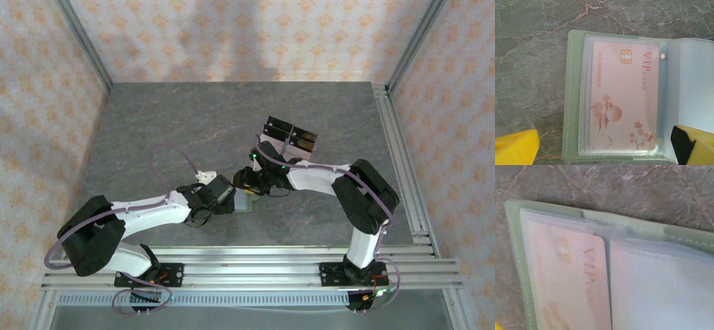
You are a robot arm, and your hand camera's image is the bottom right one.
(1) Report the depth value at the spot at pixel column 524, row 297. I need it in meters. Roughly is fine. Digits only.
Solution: 0.20
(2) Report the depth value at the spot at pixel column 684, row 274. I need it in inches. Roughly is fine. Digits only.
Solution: 4
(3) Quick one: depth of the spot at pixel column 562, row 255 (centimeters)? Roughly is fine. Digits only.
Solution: 15
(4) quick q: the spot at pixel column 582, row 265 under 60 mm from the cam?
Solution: no
